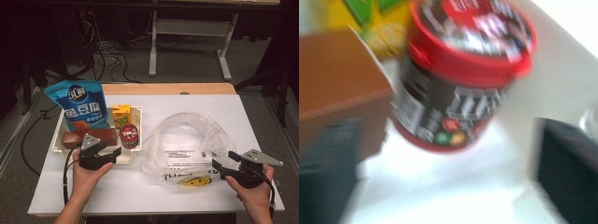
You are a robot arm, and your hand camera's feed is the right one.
- Camera-to-small red-lidded candy tub at column 458, row 65 range?
- 13.5 cm.
- Camera-to-spot at pixel column 366, row 91 range?
- 12.5 cm.
- Camera-to-spot at pixel column 396, row 165 range?
- 16.9 cm.
- Camera-to-spot at pixel column 573, row 140 range?
- 8.4 cm.
